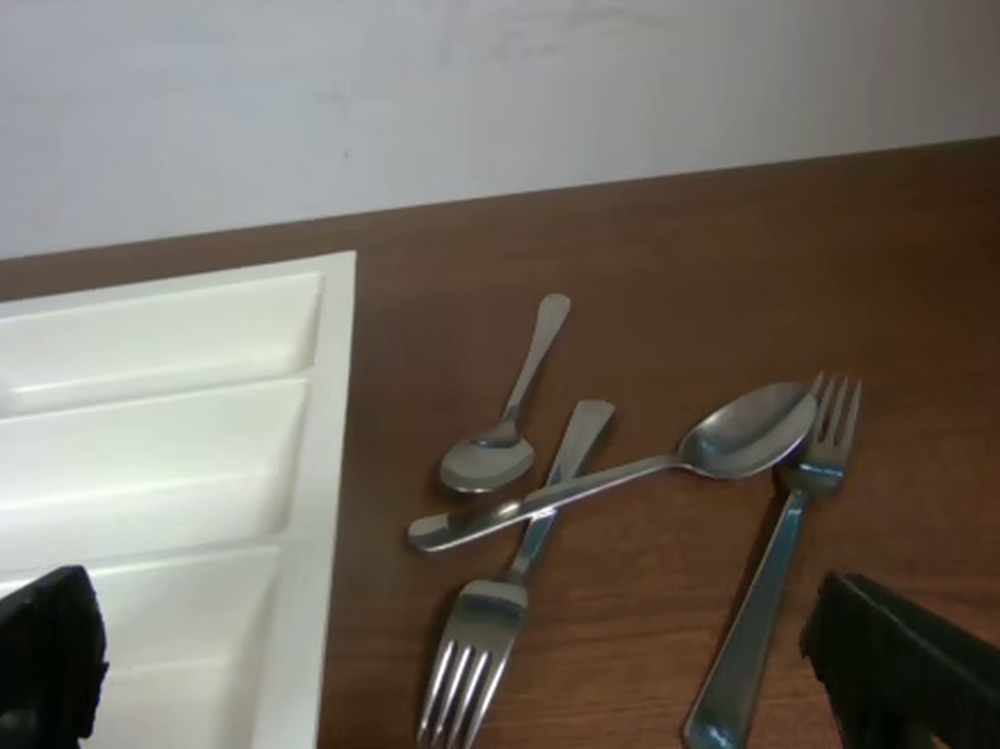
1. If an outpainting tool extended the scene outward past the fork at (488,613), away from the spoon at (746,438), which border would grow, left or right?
Left
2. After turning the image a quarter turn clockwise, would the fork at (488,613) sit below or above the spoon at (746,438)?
Above
